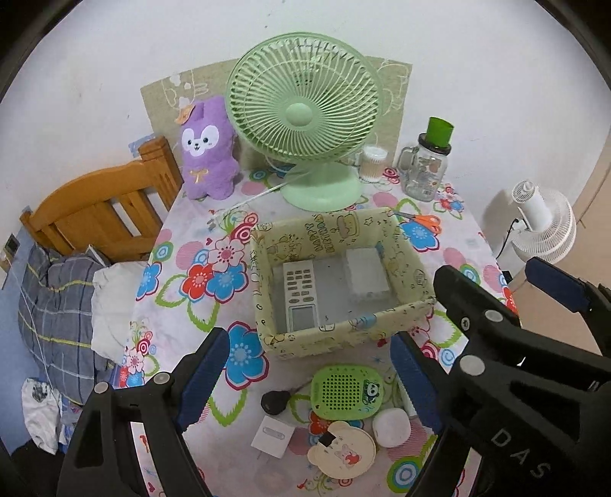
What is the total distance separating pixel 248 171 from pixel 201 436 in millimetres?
555

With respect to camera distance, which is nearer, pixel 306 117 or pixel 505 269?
pixel 306 117

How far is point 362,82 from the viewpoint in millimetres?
215

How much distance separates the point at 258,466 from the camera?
0.684 ft

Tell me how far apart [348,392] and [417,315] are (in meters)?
0.126

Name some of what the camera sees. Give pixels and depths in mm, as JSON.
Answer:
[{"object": "box", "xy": [336, 283], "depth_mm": 347}]

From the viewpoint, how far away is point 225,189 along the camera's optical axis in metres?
0.463

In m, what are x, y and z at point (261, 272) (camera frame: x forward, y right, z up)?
(0.270, -0.054, -0.006)

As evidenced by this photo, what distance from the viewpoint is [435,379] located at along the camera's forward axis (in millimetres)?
68

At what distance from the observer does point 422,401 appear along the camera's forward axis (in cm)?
7.0

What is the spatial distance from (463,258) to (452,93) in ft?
1.305

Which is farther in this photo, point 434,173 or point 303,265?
point 434,173

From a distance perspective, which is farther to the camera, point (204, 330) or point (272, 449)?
point (204, 330)

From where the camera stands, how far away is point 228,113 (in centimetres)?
27.7

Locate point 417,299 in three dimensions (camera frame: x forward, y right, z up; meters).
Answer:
(0.264, 0.134, -0.039)

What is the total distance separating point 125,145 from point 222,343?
0.639 m

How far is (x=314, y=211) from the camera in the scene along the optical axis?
44.5cm

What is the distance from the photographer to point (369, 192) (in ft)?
1.574
